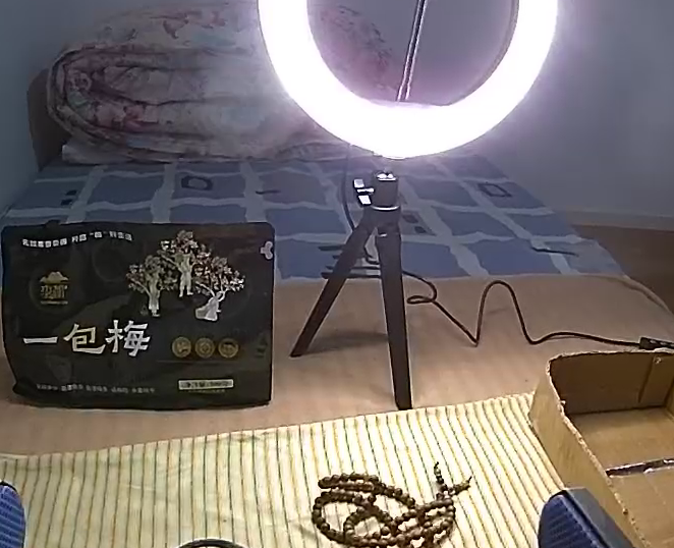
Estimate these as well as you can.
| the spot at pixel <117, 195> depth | 1055mm |
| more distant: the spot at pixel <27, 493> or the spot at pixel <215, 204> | the spot at pixel <215, 204> |
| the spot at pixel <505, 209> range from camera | 1133mm |
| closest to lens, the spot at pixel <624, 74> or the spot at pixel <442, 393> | the spot at pixel <442, 393> |
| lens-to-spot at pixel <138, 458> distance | 449mm |
